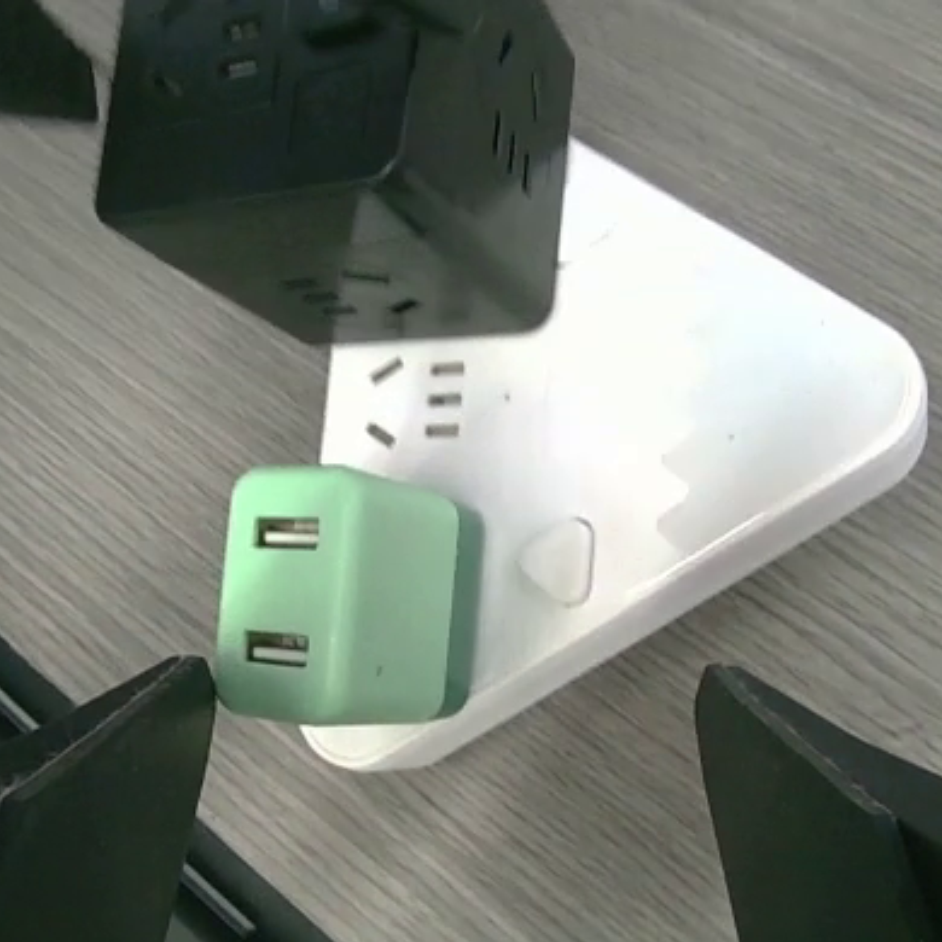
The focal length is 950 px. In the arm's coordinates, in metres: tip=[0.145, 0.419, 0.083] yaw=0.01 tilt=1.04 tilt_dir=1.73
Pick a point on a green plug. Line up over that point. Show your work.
Green plug: pixel (349, 614)
Spot straight below the gripper: (494, 697)
Error right in the image ≈ -0.014 m
Error up in the image ≈ 0.011 m
Image right, in the arm's axes = (cos(yaw), sin(yaw)) = (cos(0.01), sin(0.01)) = (1.000, 0.010)
Image up, in the arm's axes = (-sin(yaw), cos(yaw)) = (-0.010, 1.000)
Move = error right · image right + error up · image up = -0.014 · (1.000, 0.010) + 0.011 · (-0.010, 1.000) = (-0.014, 0.011) m
New position = tip + move = (0.145, 0.419) + (-0.014, 0.011) = (0.131, 0.430) m
Distance to move = √((-0.014)² + 0.011²) = 0.018 m
Lined up already (within 0.02 m)? 0.018 < 0.02, so yes
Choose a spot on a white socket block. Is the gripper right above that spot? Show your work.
White socket block: pixel (708, 409)
Spot straight below the gripper: (494, 697)
Error right in the image ≈ 0.041 m
Error up in the image ≈ 0.051 m
Image right, in the arm's axes = (cos(yaw), sin(yaw)) = (cos(0.01), sin(0.01)) = (1.000, 0.010)
Image up, in the arm's axes = (-sin(yaw), cos(yaw)) = (-0.010, 1.000)
Move = error right · image right + error up · image up = 0.041 · (1.000, 0.010) + 0.051 · (-0.010, 1.000) = (0.040, 0.051) m
New position = tip + move = (0.145, 0.419) + (0.040, 0.051) = (0.185, 0.470) m
Distance to move = √(0.040² + 0.051²) = 0.065 m
Lined up (within 0.02 m)? 0.065 ≥ 0.02, so no
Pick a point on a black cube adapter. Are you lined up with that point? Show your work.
Black cube adapter: pixel (349, 167)
Spot straight below the gripper: (494, 697)
Error right in the image ≈ -0.008 m
Error up in the image ≈ 0.073 m
Image right, in the arm's axes = (cos(yaw), sin(yaw)) = (cos(0.01), sin(0.01)) = (1.000, 0.010)
Image up, in the arm's axes = (-sin(yaw), cos(yaw)) = (-0.010, 1.000)
Move = error right · image right + error up · image up = -0.008 · (1.000, 0.010) + 0.073 · (-0.010, 1.000) = (-0.009, 0.073) m
New position = tip + move = (0.145, 0.419) + (-0.009, 0.073) = (0.136, 0.492) m
Distance to move = √((-0.009)² + 0.073²) = 0.074 m
Lined up (within 0.02 m)? 0.074 ≥ 0.02, so no
